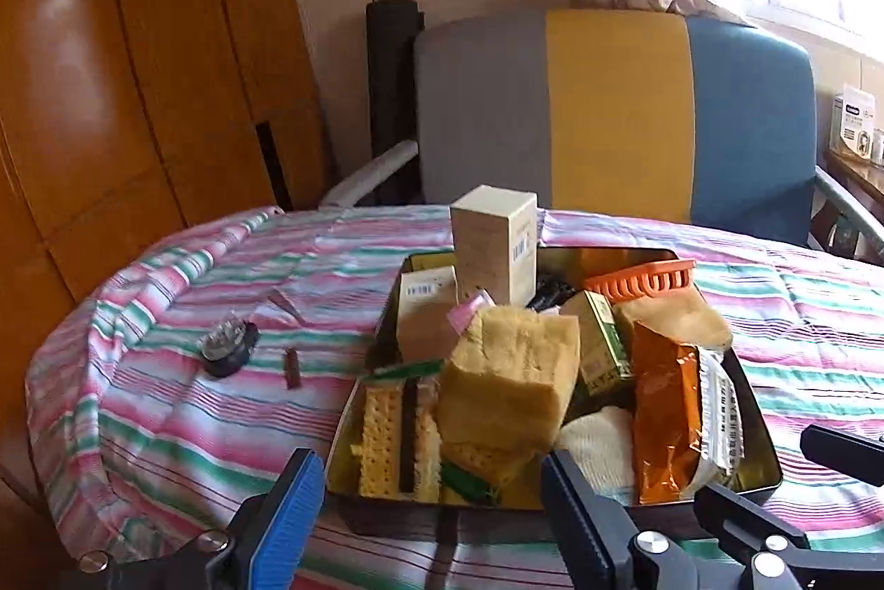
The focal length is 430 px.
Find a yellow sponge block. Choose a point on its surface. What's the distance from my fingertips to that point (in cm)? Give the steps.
Where the fingertips would meet: at (429, 452), depth ≈ 13.1 cm
Yellow sponge block: at (507, 381), depth ≈ 22.2 cm
Forward = object depth - fingertip depth = 22.2 - 13.1 = 9.1 cm
Right of the fingertips ≈ 4.1 cm
Down from the fingertips ≈ -1.3 cm
Distance = √(forward² + right² + down²) = √(9.1² + 4.1² + (-1.3)²) = 10.1 cm
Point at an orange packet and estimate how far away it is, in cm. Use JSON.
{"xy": [667, 368], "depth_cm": 21.8}
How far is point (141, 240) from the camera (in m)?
0.837
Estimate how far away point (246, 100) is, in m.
1.069
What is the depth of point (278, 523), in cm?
8.5
